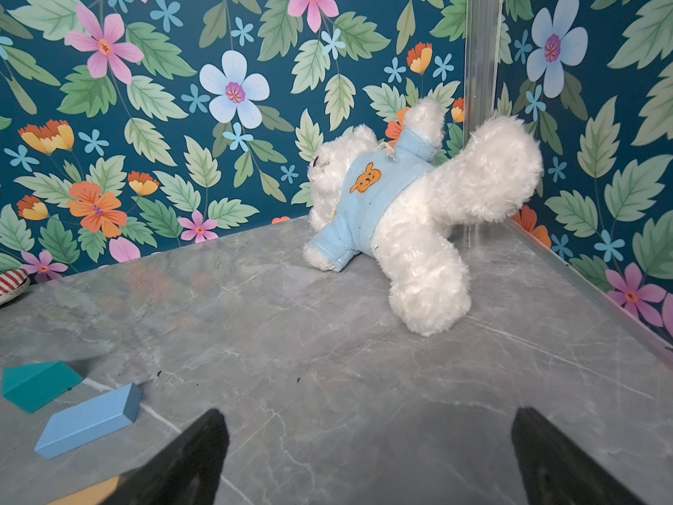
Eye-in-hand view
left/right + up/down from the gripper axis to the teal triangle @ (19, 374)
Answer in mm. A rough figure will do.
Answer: left 306; down 116
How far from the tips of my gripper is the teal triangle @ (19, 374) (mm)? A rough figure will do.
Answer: 352
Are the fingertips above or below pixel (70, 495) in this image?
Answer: above
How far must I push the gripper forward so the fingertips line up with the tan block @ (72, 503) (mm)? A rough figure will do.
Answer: 38
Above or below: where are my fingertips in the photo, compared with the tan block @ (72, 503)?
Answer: above
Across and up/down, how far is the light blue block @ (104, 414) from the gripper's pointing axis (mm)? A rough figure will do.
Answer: left 204; down 119
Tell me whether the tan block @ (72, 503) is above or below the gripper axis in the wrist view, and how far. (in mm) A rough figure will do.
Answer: down 122
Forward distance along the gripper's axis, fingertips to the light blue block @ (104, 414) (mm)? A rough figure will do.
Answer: 95
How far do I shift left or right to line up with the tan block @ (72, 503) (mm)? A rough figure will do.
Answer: left 182
